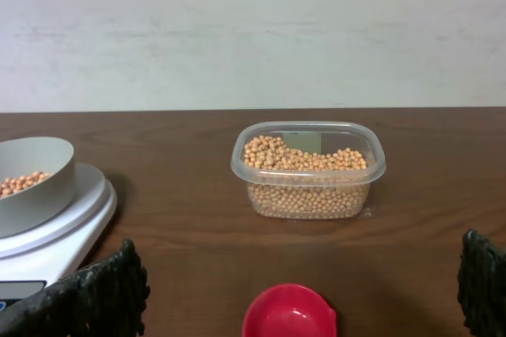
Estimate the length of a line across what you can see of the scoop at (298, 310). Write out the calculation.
Actual size ~ 6.0 cm
Opposite edges: (247, 310), (333, 310)
Size in pixels = 333 - 247 = 86 px
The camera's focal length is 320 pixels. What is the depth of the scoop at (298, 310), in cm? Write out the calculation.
Distance from the camera = focal length * actual size / size in pixels = 320 * 6.0 / 86 = 22.3 cm
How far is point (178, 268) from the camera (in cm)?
29.6
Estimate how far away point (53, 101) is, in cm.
59.5
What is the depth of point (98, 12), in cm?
52.0
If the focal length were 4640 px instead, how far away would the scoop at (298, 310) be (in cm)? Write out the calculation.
Distance from the camera = focal length * actual size / size in pixels = 4640 * 6.0 / 86 = 323.7 cm
